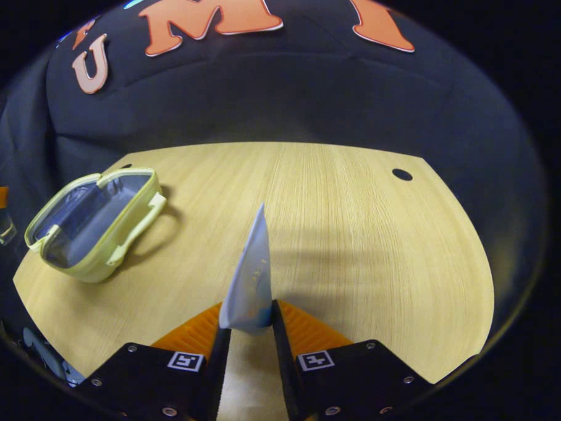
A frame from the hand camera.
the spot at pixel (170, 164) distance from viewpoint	508 millimetres
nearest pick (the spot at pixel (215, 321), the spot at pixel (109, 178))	the spot at pixel (215, 321)
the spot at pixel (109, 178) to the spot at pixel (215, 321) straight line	496 millimetres
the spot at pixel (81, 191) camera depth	367 millimetres
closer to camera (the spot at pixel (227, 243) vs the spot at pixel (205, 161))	the spot at pixel (227, 243)
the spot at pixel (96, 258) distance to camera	186 millimetres
